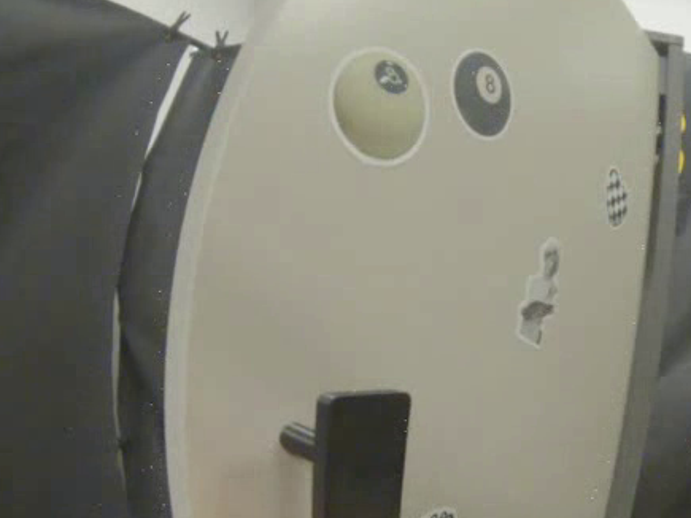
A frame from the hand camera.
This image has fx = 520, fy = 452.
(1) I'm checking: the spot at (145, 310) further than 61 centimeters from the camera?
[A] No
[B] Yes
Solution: B
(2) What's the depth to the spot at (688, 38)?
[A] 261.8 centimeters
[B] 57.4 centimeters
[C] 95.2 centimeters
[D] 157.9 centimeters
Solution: C
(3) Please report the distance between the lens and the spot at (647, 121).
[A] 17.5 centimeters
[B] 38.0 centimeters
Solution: B
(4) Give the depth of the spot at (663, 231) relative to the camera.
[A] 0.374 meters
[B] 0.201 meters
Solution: A
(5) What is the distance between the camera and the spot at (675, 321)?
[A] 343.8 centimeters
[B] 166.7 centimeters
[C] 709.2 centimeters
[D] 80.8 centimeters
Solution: D
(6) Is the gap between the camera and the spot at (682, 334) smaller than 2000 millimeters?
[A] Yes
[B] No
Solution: A
